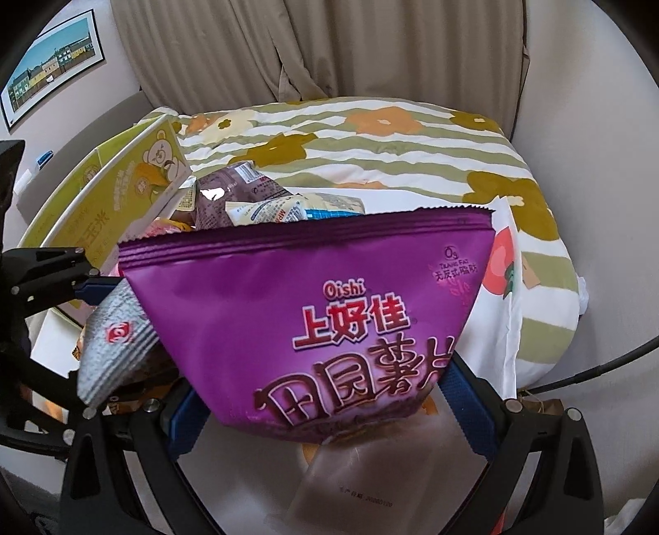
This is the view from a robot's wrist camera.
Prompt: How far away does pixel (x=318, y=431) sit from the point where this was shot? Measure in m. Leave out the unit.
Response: 0.070

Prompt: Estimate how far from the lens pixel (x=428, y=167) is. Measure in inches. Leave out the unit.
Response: 19.5

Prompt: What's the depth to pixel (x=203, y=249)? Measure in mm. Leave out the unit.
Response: 55

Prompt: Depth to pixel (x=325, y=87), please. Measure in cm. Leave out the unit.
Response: 85.1

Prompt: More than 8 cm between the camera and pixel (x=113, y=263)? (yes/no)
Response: Yes.

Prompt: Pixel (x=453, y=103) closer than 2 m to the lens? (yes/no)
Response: Yes.

